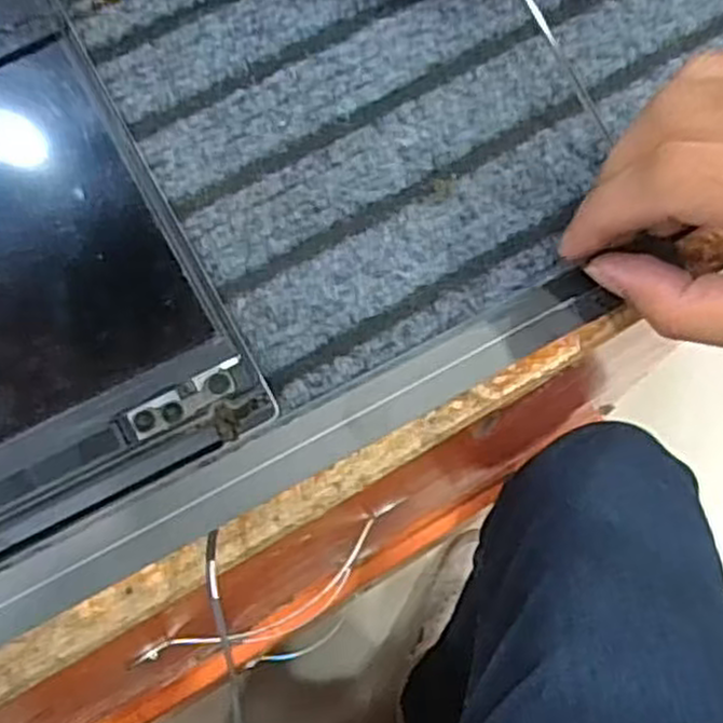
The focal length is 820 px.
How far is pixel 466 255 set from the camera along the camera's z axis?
0.938 feet

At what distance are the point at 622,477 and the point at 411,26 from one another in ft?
1.05

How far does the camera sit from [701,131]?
232 millimetres

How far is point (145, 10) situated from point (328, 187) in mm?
101

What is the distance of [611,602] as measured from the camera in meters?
0.47

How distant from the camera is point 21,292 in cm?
26.7

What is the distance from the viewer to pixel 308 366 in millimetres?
270

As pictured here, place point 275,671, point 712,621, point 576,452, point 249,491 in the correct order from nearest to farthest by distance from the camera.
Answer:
point 249,491 → point 712,621 → point 576,452 → point 275,671

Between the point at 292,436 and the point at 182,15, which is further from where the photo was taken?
the point at 182,15

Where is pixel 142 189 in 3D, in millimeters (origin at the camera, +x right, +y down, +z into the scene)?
(-74, -58, 282)

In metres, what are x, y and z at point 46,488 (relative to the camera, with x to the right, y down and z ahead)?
(-0.096, 0.039, 0.245)

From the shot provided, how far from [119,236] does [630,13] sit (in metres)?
0.21

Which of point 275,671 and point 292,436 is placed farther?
point 275,671

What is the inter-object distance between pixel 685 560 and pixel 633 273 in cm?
29.7

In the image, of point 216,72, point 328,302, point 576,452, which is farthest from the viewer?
point 576,452

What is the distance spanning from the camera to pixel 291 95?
30.4 cm

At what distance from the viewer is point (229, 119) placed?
300 millimetres

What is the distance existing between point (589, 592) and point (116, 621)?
0.32 metres

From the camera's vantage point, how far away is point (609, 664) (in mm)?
457

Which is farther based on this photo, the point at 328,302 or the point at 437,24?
the point at 437,24

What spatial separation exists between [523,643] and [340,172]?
1.084 ft

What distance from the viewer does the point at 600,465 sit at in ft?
1.73

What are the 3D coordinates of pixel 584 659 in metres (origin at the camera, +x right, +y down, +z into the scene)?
(0.128, 0.172, 0.464)
